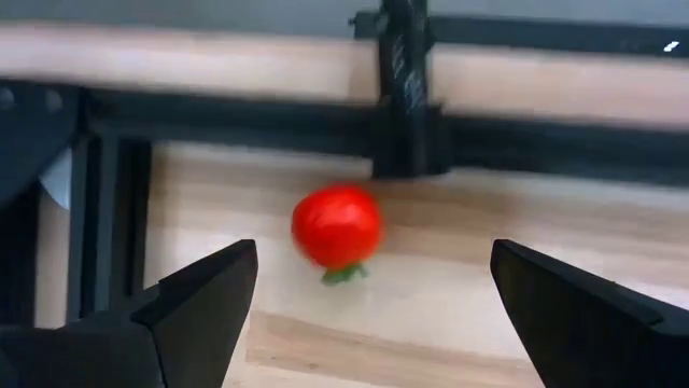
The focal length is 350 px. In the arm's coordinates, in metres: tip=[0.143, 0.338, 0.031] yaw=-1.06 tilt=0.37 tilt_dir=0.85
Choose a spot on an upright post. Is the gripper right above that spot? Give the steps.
Upright post: at (404, 97)
Where the gripper would land: (381, 249)
Offset right in the image ≈ 0.009 m
Offset up in the image ≈ 0.050 m
Image right, in the arm's axes = (cos(yaw), sin(yaw)) = (cos(-1.06), sin(-1.06)) = (0.489, -0.872)
Image up, in the arm's axes = (-sin(yaw), cos(yaw)) = (0.872, 0.489)
Move = offset right · image right + offset up · image up = 0.009 · (0.489, -0.872) + 0.050 · (0.872, 0.489) = (0.048, 0.017) m
Goal = tip + move = (0.143, 0.338) + (0.048, 0.017) = (0.191, 0.355) m
Distance to move = √(0.048² + 0.017²) = 0.051 m
Lined up (within 0.02 m)? 0.051 ≥ 0.02, so no
